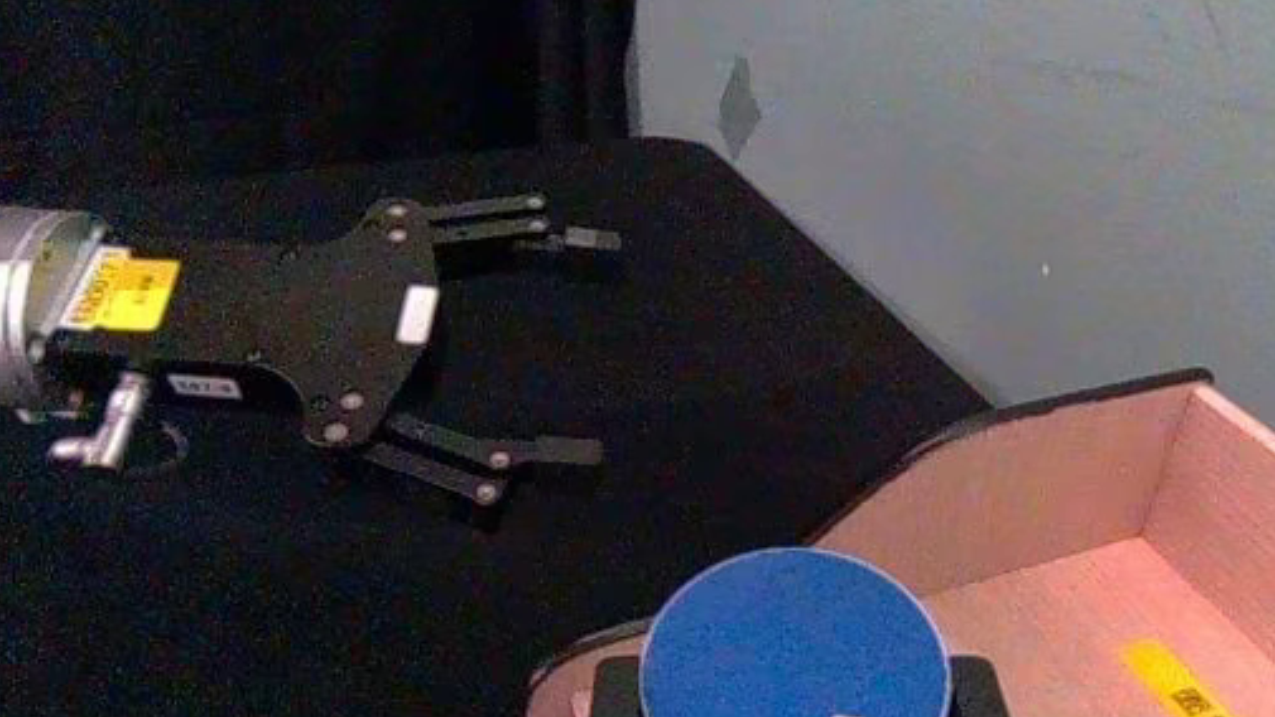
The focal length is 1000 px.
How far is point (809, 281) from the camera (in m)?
0.601
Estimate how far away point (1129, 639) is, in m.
0.260
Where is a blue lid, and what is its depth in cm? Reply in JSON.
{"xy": [796, 672], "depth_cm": 14.9}
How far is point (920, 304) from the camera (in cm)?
55.8
